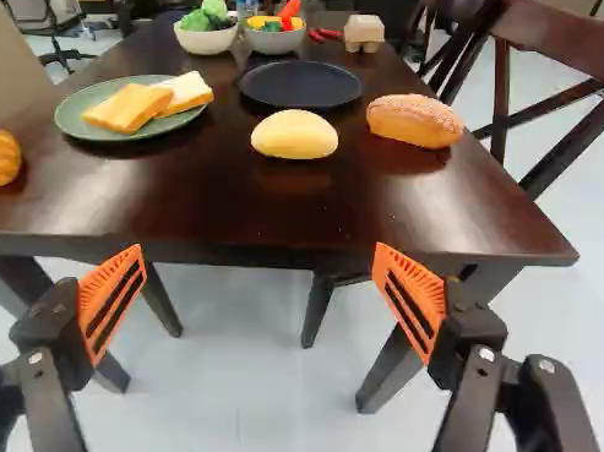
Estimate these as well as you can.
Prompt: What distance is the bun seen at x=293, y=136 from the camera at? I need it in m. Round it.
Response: 0.38 meters

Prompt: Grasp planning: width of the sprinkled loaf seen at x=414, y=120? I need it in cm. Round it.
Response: 7 centimeters

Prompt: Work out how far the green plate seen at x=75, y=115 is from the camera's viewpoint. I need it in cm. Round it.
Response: 50 centimeters

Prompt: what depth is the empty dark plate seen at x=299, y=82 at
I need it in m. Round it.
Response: 0.62 meters

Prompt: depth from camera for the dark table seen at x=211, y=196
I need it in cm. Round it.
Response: 35 centimeters

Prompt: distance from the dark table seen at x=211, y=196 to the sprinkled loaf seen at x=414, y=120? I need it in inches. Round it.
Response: 12 inches

